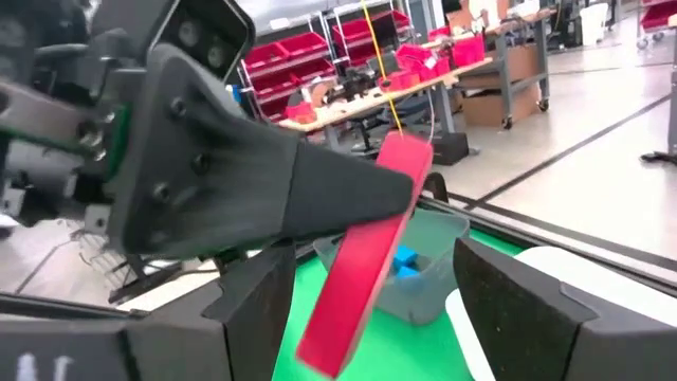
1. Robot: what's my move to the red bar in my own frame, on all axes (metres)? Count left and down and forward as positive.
0.003, 0.002, -0.005
